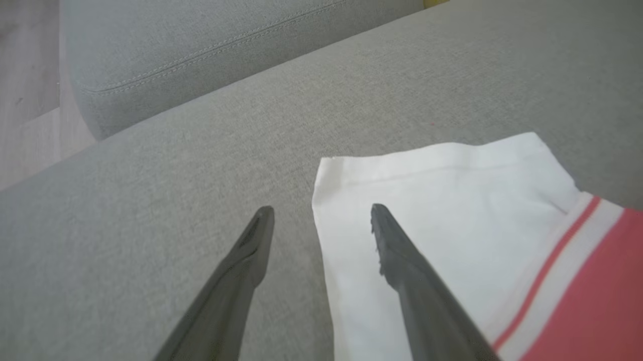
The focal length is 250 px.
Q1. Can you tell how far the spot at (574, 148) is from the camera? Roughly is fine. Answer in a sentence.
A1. The camera is separated from the spot at (574, 148) by 15 cm.

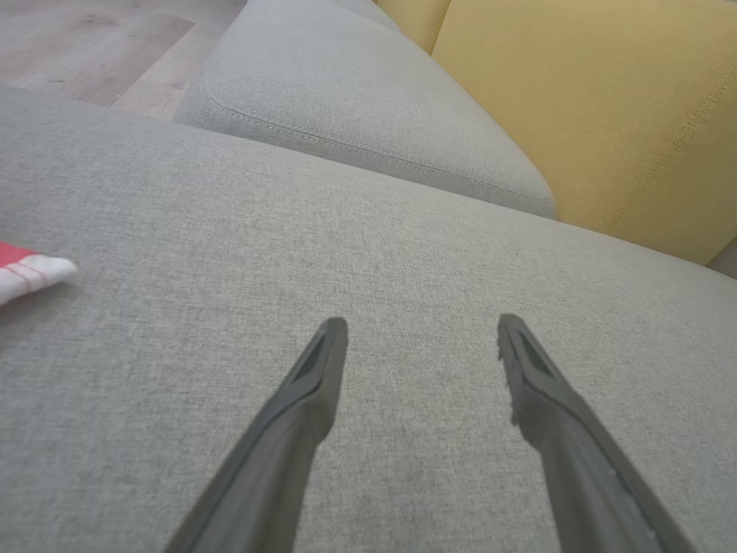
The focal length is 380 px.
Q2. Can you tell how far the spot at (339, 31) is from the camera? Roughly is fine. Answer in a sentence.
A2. The camera is separated from the spot at (339, 31) by 85 cm.

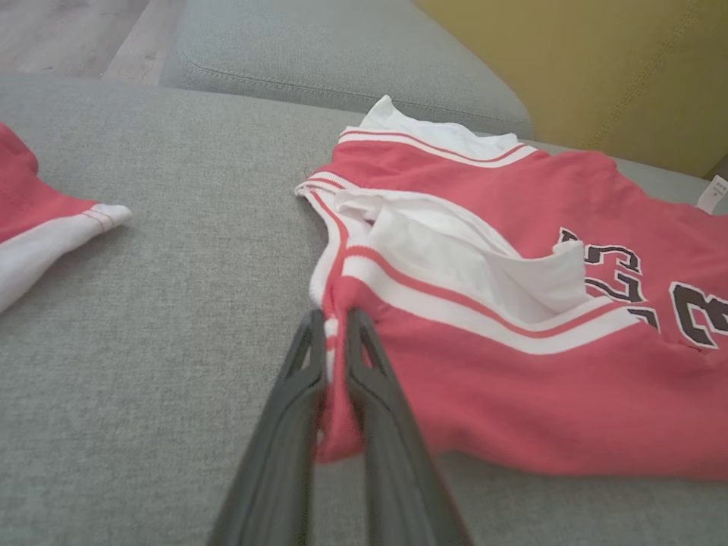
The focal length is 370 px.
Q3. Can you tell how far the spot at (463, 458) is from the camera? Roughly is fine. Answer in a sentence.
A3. The camera is separated from the spot at (463, 458) by 14 cm.

